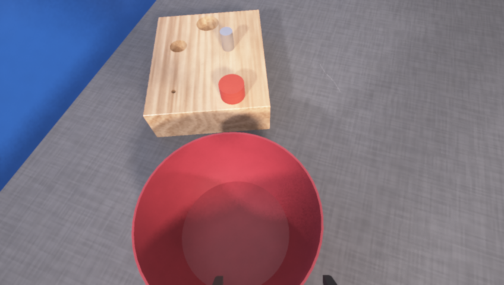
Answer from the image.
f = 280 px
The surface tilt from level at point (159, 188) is 84 degrees.
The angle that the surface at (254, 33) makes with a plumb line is 90 degrees.
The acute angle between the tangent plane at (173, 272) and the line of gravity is 22 degrees.
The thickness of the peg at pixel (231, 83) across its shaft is 0.025 meters.
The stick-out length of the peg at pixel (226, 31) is 0.022 meters.
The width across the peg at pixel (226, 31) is 0.013 meters.
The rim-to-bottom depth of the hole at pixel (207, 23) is 0.013 meters.
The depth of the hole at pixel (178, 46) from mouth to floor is 0.010 meters.
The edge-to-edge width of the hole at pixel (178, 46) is 0.020 meters.
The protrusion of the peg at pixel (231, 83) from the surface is 0.016 meters.
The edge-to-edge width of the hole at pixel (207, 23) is 0.027 meters.
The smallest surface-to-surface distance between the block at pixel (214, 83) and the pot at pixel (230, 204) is 0.042 meters.
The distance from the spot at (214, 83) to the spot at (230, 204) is 0.123 meters.
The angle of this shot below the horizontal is 61 degrees.
